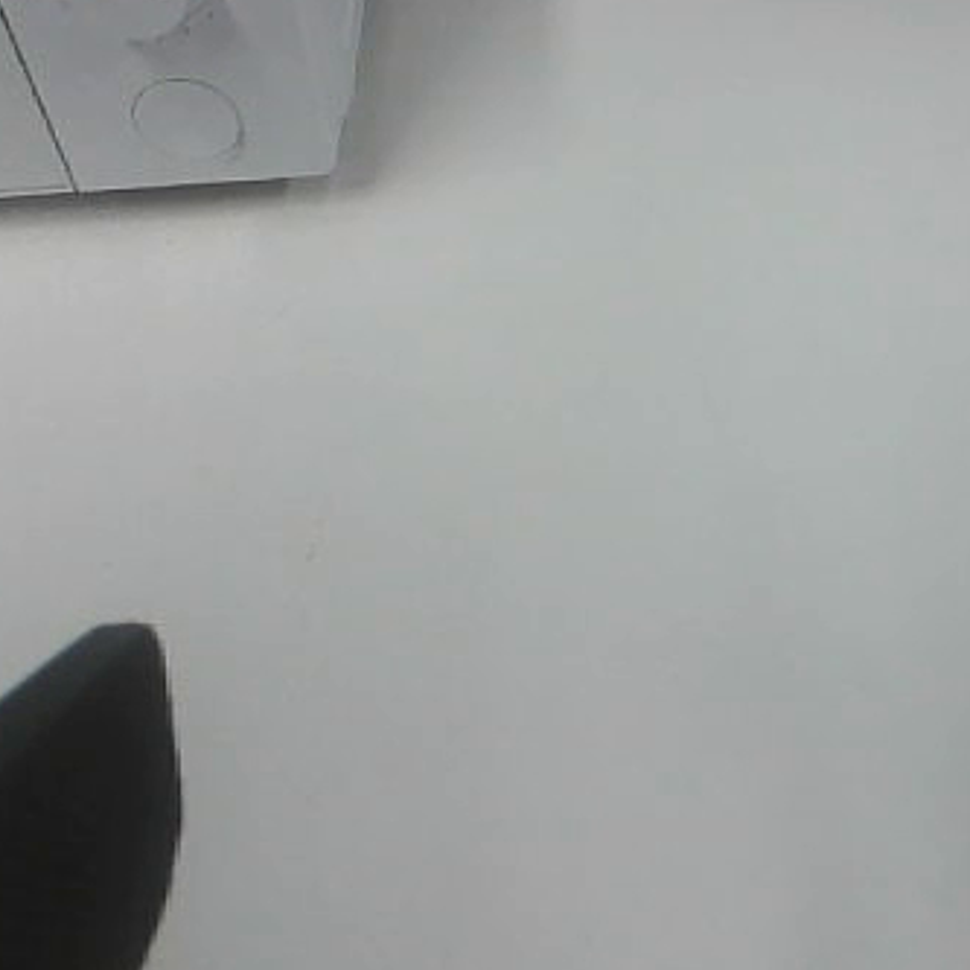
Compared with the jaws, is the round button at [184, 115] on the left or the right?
Left
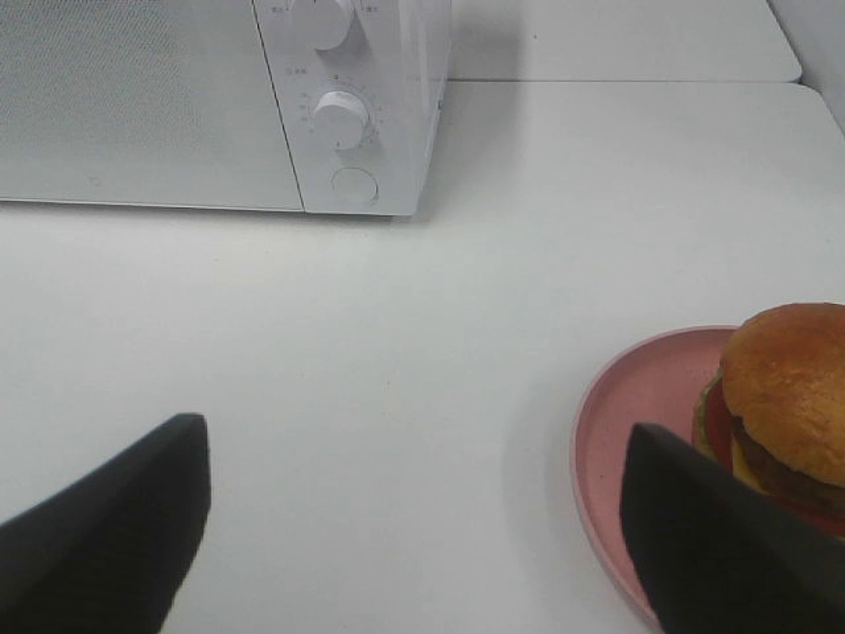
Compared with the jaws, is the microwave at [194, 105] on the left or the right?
Left
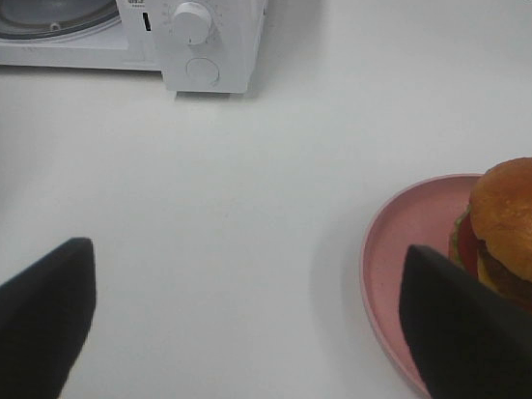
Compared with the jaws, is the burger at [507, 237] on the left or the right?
Right
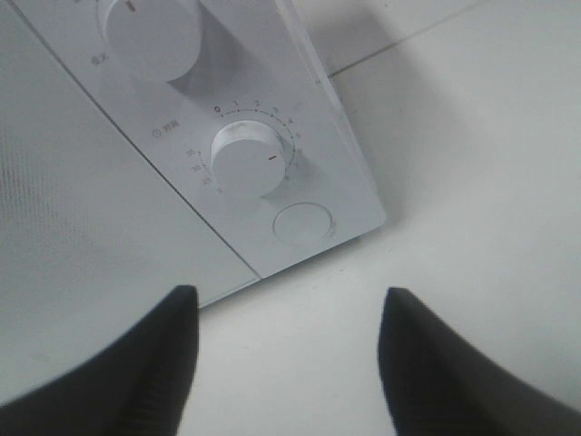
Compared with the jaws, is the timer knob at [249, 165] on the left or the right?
Left
